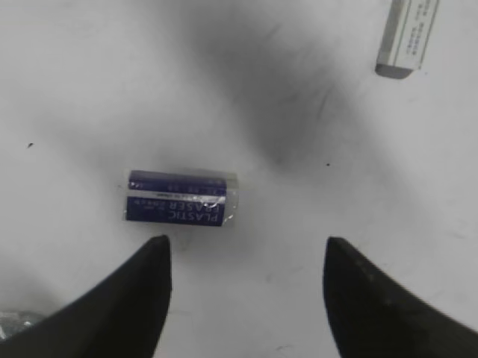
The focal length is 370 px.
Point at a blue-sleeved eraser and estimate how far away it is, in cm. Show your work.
Pixel: (178, 198)
Edge pixels: (125, 192), (238, 200)
Span in pixels = √((238 - 125)² + (200 - 192)²) = 113 px
True span ≈ 5.2 cm
Depth = focal length · true span / span in pixels = 370 · 5.2 / 113 = 17.0 cm
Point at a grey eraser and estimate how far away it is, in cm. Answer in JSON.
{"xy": [407, 37], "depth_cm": 15.6}
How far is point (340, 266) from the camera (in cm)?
10.3
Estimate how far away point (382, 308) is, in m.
0.078
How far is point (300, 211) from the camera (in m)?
0.185
